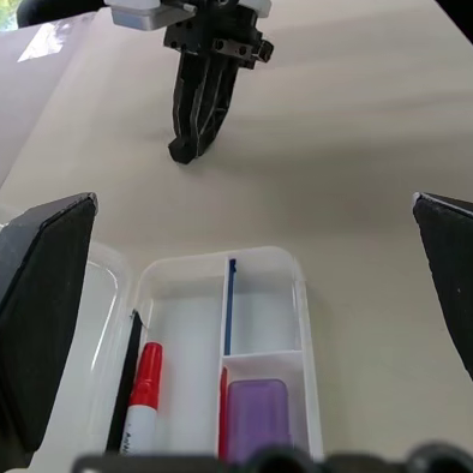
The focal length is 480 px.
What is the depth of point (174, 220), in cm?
30.4
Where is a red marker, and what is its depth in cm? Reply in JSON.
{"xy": [138, 439], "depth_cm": 20.0}
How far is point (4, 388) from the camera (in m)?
0.06
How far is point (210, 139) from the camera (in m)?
0.35
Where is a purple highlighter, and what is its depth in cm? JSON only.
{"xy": [258, 406], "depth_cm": 19.4}
